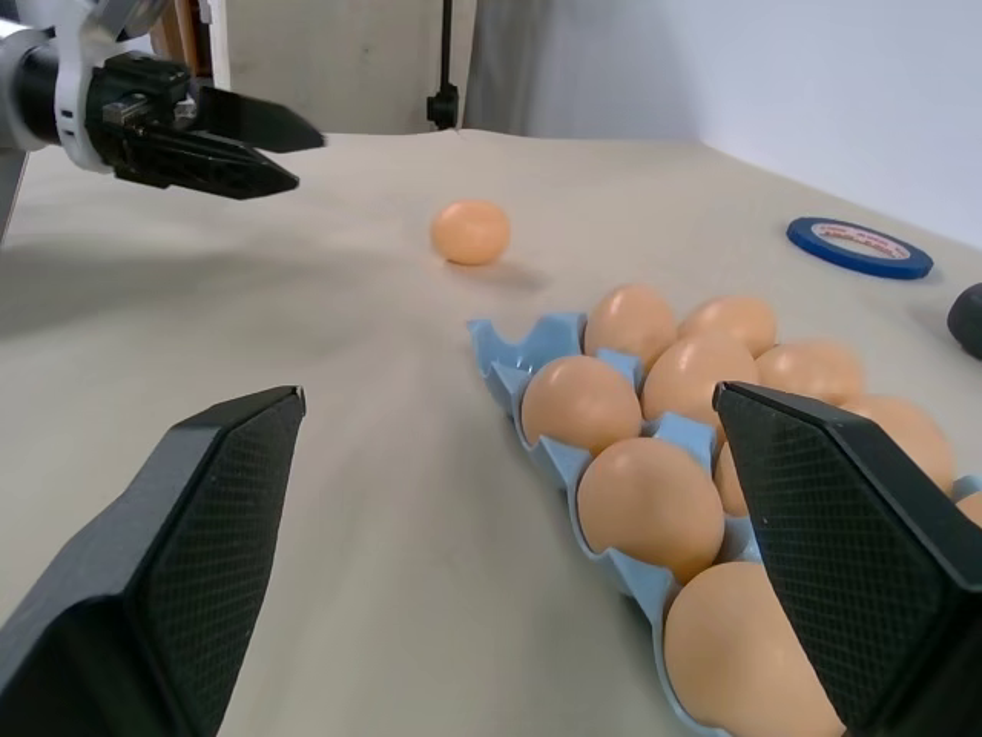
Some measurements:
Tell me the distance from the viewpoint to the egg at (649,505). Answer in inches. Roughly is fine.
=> 7 inches or so.
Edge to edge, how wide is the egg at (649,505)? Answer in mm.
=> About 42 millimetres, judging by the image.
